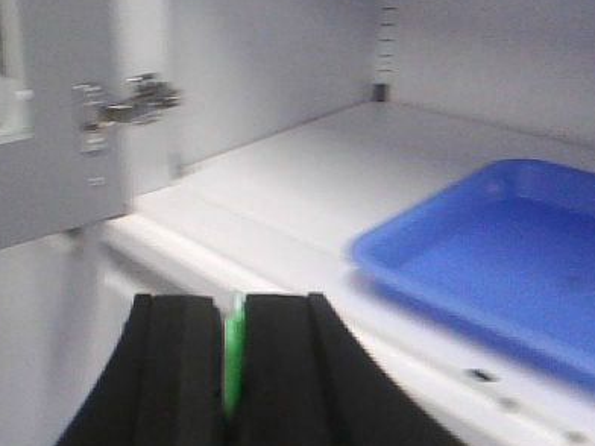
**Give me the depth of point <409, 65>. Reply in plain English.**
Point <409, 65> sits about 38.4 in away.

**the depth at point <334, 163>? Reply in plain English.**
31.9 in, roughly.

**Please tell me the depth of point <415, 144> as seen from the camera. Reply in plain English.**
It's about 33.8 in away.

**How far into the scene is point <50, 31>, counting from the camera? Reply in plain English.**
Maybe 23.6 in.

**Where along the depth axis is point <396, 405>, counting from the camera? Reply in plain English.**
3.5 in from the camera.

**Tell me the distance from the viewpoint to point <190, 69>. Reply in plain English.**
Looks like 30.6 in.

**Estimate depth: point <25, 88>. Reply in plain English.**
Its depth is about 23.6 in.

